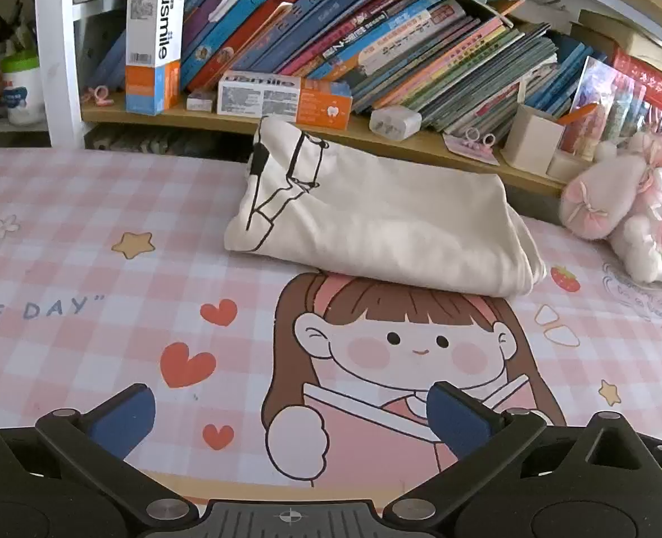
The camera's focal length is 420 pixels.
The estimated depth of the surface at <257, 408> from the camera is 9 in.
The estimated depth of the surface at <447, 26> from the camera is 17 in.
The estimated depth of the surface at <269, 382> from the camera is 9 in.
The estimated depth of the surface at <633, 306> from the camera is 15 in.
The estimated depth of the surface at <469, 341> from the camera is 12 in.
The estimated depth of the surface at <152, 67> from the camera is 15 in.
